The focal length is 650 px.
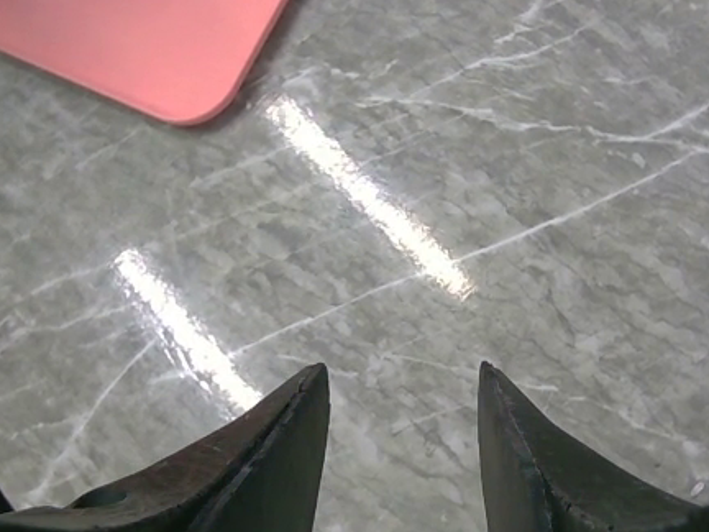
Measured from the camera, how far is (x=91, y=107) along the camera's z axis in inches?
17.02

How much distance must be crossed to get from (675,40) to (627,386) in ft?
0.654

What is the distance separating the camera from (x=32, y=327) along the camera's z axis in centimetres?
40.2

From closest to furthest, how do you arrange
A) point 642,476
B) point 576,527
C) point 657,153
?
point 576,527, point 642,476, point 657,153

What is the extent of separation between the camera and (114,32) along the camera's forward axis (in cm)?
44.0

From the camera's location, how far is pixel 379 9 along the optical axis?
0.403 meters

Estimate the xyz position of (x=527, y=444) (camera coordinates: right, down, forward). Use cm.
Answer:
(2.6, 2.6, 9.2)

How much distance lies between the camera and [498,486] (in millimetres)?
104

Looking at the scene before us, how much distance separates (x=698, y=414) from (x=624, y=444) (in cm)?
4.0

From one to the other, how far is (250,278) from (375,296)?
0.242 ft

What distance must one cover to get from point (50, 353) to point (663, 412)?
345 mm

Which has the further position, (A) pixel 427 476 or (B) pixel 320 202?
(B) pixel 320 202

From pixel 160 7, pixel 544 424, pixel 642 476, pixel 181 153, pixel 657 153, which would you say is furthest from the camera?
pixel 160 7

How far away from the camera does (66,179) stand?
42.3 centimetres

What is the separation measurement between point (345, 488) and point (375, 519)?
2.2 cm

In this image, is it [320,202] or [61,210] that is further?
[61,210]

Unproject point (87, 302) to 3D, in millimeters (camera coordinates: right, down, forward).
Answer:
(-156, 22, 397)

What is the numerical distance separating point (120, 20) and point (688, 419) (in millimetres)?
417

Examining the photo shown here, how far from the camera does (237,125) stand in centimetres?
40.5

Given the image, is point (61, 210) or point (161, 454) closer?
point (161, 454)

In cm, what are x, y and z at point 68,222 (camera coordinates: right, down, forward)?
(-17.3, -2.6, 41.5)

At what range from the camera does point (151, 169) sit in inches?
16.16

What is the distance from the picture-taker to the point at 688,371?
31.0 cm
